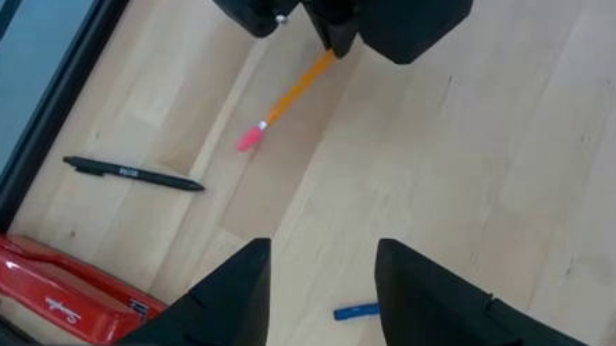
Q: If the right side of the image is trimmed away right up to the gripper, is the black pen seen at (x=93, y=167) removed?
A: No
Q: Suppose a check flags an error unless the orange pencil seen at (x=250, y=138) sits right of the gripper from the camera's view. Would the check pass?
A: No
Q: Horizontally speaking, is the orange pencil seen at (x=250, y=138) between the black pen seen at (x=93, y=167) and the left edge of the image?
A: No
